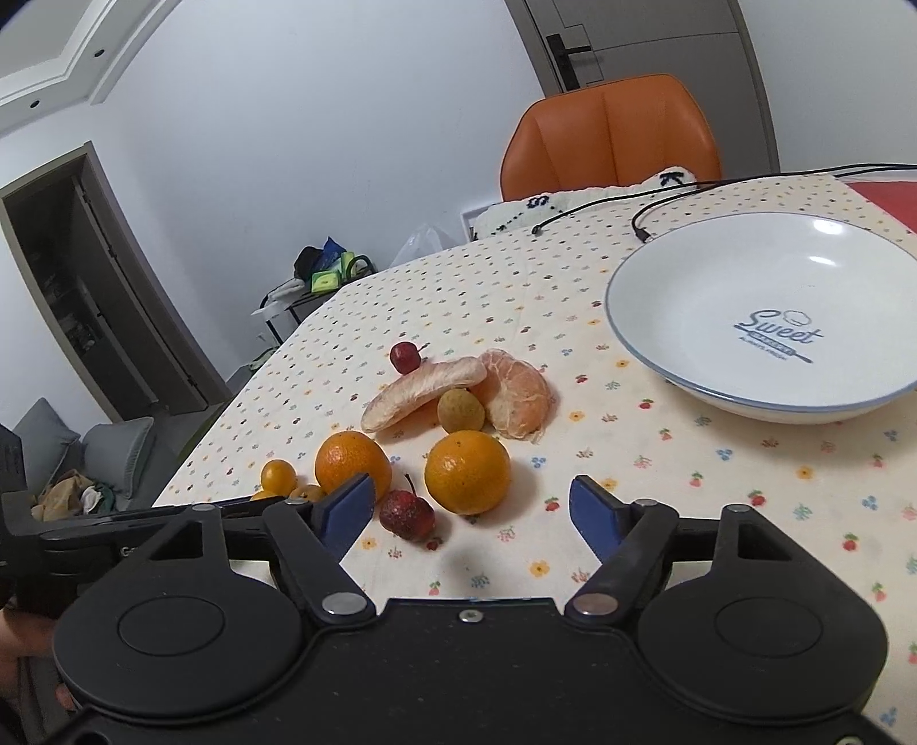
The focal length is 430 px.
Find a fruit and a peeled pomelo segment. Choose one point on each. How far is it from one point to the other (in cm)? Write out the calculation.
Fruit: pixel (466, 474), depth: about 17.3 cm
Peeled pomelo segment: pixel (514, 394), depth: about 22.4 cm
Gap in the image plane: about 4.0 cm
Depth gap = 22.4 - 17.3 = 5.1 cm
Distance = sqrt(gap in the image plane^2 + depth gap^2) = sqrt(4.0^2 + 5.1^2) = 6.5 cm
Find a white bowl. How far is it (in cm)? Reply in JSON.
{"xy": [775, 316], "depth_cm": 20.3}
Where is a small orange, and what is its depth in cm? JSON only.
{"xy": [278, 477], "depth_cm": 24.3}
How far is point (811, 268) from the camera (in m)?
0.207
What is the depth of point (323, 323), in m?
0.503
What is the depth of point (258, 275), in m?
2.114
